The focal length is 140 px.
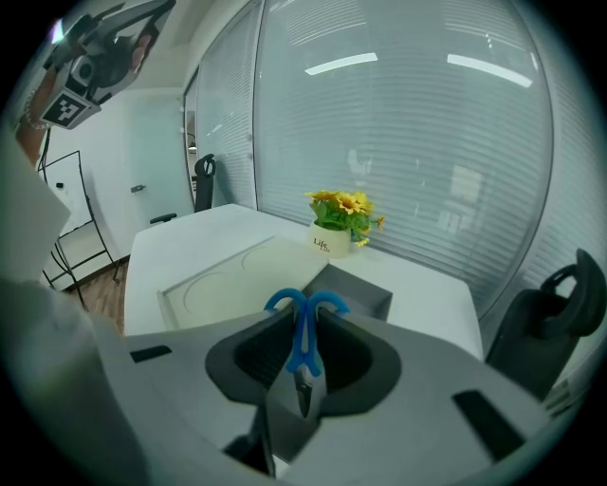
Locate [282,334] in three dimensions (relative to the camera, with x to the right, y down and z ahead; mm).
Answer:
(-16, 61, 85)

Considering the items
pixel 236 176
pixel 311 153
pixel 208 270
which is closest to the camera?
pixel 208 270

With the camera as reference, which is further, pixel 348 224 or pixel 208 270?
pixel 348 224

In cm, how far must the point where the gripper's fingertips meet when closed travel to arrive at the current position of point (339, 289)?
17.9

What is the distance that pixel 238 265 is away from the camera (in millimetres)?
226

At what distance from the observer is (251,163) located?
0.645 metres

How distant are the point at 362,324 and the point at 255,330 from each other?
0.060 metres

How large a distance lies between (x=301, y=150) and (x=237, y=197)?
1.891ft

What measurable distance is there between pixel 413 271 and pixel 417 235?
0.107 meters

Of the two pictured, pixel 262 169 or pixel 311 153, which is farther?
pixel 262 169

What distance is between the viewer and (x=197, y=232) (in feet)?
1.600

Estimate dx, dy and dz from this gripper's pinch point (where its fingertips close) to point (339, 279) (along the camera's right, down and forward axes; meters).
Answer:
(0.069, 0.017, 0.151)

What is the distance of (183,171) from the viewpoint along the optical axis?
1.635 metres

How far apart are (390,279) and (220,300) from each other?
362mm

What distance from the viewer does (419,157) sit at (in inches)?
11.06

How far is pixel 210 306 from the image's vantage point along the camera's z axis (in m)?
0.158

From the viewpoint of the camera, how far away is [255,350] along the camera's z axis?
0.204 ft

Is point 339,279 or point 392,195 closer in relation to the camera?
point 339,279

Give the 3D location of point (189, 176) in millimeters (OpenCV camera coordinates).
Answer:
(-1773, -1005, 1723)

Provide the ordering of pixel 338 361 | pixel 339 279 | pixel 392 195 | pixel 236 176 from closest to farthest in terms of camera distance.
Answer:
pixel 338 361
pixel 339 279
pixel 392 195
pixel 236 176

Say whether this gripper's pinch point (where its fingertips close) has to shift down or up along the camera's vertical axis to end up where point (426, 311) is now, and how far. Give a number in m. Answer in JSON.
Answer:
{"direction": "down", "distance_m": 0.097}

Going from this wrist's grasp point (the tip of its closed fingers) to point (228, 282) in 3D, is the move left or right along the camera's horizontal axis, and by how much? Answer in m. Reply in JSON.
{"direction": "left", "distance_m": 0.108}

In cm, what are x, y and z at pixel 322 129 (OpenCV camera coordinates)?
(5.7, -37.2, 40.3)

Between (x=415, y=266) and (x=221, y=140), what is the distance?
1237 mm

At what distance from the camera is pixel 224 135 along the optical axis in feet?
2.377

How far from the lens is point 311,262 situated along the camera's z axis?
0.248 m

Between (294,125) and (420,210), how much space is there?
0.517 meters
